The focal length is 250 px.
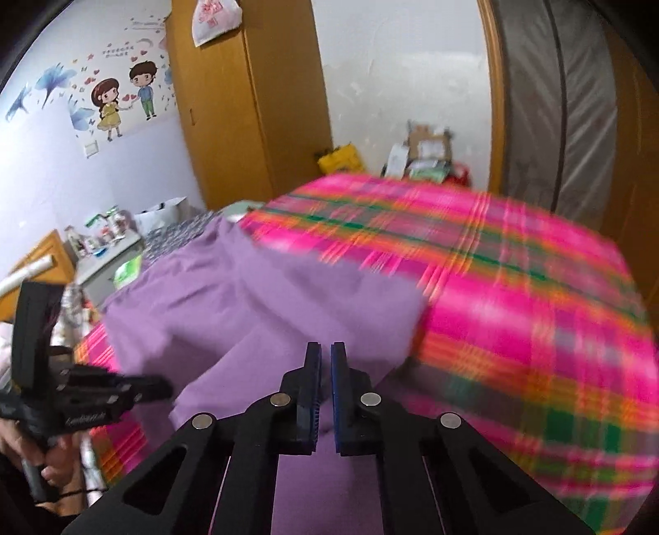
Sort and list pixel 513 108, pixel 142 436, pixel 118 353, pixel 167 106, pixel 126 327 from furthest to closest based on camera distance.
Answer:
pixel 167 106
pixel 513 108
pixel 126 327
pixel 118 353
pixel 142 436

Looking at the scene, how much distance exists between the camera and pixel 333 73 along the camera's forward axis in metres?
1.13

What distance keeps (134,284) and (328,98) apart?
1.50 m

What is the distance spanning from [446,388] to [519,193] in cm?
158.2

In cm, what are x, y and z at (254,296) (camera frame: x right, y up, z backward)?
(-8.0, -1.5, -26.6)

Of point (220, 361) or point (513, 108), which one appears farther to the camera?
point (513, 108)

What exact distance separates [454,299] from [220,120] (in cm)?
129.6

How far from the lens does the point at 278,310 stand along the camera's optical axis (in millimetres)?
236

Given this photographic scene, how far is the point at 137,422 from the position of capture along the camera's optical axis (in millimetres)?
166

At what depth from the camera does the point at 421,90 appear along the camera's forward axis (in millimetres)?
952

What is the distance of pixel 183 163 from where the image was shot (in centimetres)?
144.0

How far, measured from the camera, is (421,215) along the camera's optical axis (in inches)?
15.99

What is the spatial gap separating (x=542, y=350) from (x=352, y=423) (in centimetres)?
22.5

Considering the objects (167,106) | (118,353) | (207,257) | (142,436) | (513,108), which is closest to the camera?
(142,436)

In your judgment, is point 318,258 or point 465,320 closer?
point 465,320

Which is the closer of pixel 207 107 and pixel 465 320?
pixel 465 320

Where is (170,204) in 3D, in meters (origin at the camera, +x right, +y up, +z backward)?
(-1.015, 0.501, -1.343)

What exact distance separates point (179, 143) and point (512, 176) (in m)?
2.18

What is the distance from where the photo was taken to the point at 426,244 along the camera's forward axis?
0.34 metres

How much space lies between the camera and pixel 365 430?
0.224 feet

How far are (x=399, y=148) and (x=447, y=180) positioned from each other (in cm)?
31.1

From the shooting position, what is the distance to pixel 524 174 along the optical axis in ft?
3.51

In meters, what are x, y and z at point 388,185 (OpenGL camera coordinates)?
(0.137, 0.222, -0.540)
